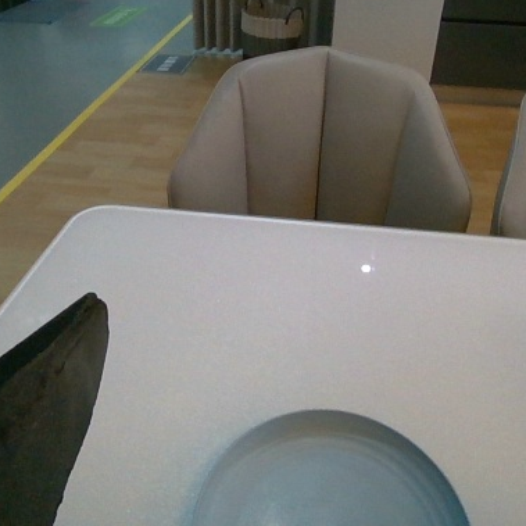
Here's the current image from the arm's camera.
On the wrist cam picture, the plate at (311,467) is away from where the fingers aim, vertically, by 0.339 m down.
